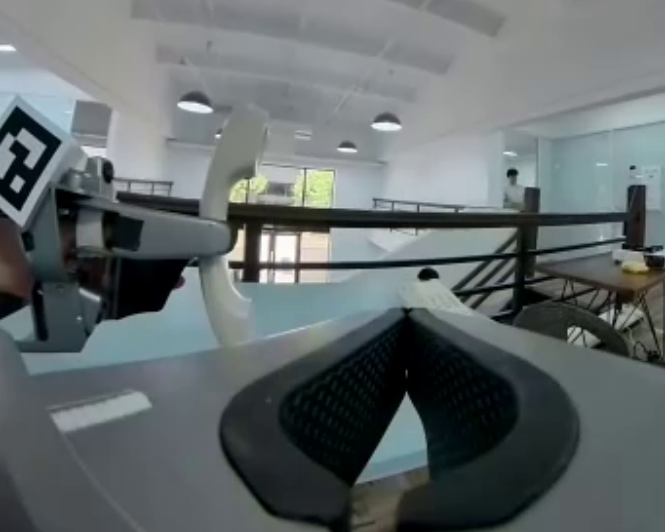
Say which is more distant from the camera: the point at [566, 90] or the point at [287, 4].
The point at [287, 4]

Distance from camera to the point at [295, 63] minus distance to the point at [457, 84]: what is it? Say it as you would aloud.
Three feet

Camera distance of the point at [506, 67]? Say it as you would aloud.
Nine feet

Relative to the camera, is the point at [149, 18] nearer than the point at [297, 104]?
Yep

